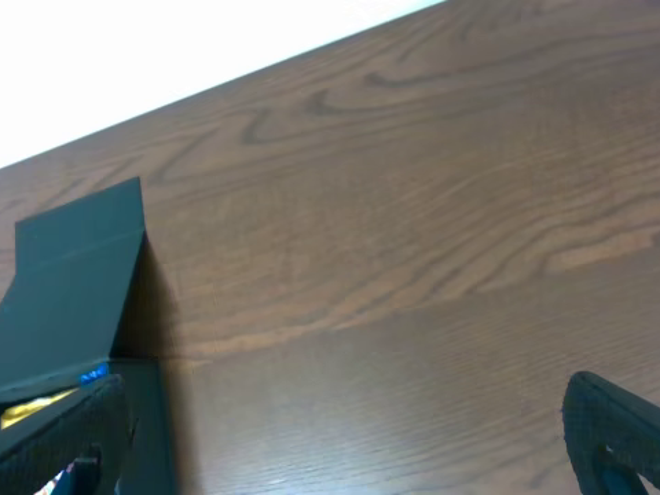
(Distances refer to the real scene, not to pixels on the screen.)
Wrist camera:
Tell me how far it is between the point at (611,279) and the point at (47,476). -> Approximately 46.0 cm
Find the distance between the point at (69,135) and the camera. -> Approximately 65.2 cm
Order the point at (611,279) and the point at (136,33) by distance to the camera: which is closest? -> The point at (611,279)
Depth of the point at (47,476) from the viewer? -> Approximately 7.5 cm
